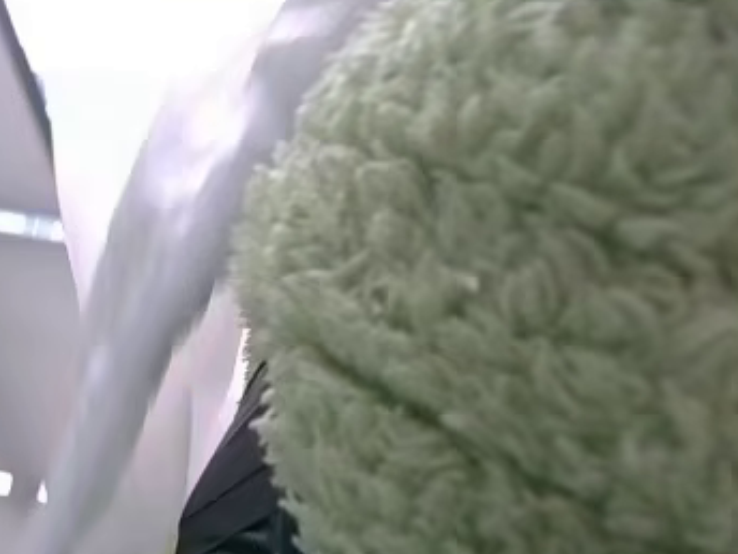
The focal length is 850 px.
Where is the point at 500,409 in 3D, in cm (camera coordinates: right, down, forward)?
(0.8, 0.8, 5.5)

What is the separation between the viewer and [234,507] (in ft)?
0.220

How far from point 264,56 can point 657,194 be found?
0.161 feet

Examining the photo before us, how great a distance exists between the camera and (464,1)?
0.199 feet

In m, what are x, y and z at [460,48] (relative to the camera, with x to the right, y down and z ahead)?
(0.006, -0.016, 0.060)

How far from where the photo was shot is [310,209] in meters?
0.063

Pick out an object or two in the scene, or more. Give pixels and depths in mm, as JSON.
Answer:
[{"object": "towel", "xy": [599, 286], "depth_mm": 54}]

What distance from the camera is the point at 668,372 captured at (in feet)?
0.173

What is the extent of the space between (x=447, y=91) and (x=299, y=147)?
0.014 m

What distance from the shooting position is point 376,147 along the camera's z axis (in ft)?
0.202

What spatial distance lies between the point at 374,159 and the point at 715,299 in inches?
0.96

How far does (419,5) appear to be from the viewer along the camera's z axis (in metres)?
0.064

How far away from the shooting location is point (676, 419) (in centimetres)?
5.2

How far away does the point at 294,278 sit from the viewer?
0.062 meters
